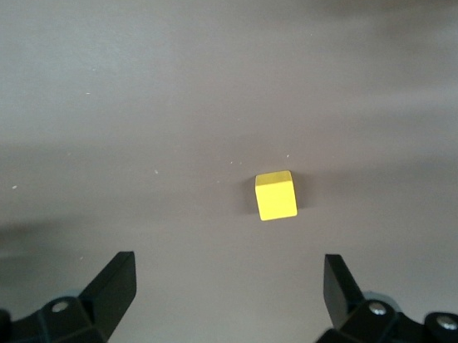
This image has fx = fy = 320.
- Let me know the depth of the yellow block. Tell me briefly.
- Roughly 0.412m.
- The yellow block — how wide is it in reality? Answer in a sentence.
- I'd estimate 0.047m.
